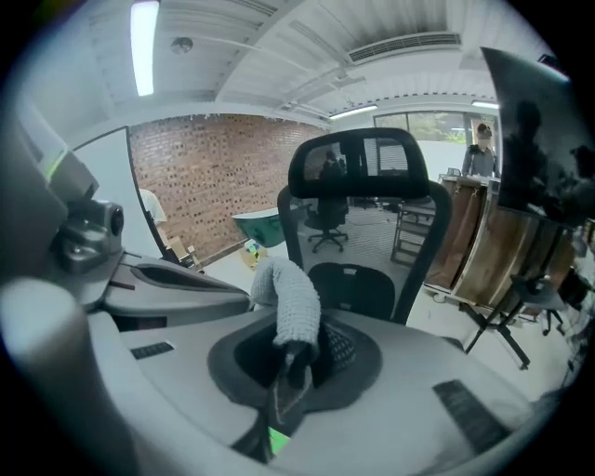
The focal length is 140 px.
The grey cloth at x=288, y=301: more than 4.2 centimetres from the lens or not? Yes.
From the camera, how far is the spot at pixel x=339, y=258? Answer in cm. Roughly 42.9 centimetres.
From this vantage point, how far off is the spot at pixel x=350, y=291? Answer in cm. I'd estimate 44.3 centimetres.
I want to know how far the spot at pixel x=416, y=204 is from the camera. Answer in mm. Roughly 273 millimetres from the viewpoint.
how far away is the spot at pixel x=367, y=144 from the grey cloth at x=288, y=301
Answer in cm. ~35.6 centimetres
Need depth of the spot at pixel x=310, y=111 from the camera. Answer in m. It's roughly 2.562 metres from the lens.
